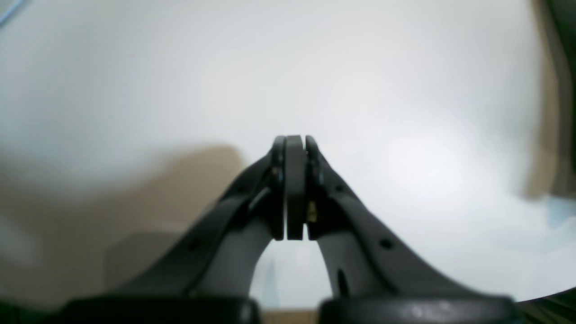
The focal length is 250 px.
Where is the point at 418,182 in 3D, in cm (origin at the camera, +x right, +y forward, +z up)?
(7.8, 15.2, -1.1)

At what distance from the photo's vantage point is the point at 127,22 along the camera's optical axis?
0.147 m

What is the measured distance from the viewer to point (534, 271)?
15.2 centimetres

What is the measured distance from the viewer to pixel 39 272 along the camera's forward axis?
14.2cm

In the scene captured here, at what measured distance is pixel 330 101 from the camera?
152 mm

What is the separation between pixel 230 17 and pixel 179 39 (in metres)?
0.034

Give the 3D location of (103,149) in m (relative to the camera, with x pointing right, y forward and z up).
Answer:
(-0.113, 0.145, 0.009)

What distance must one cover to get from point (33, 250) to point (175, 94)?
126 millimetres

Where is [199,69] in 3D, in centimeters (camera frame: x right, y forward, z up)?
(-5.7, 14.8, 5.8)

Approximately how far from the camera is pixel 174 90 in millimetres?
147

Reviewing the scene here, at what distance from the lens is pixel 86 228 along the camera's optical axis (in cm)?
14.4

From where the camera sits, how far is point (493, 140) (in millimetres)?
153

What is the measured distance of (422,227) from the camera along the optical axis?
0.151 meters

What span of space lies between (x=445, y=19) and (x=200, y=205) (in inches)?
7.58

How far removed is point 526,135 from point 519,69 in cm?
4.3

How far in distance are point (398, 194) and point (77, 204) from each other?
194mm

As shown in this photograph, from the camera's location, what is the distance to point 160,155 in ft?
0.482

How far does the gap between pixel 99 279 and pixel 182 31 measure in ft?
0.519
